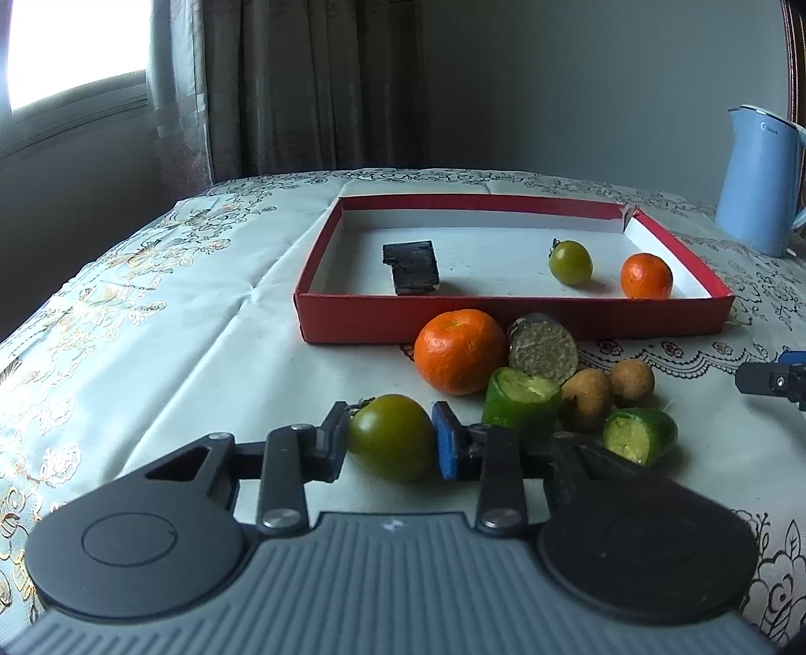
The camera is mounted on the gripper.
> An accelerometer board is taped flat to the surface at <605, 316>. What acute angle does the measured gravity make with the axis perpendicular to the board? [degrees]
83°
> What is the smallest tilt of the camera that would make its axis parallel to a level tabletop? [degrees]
36°
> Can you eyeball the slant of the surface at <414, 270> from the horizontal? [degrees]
71°
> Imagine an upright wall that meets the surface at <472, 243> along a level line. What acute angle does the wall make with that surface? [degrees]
89°
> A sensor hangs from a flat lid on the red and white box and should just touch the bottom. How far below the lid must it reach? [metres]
0.03 m
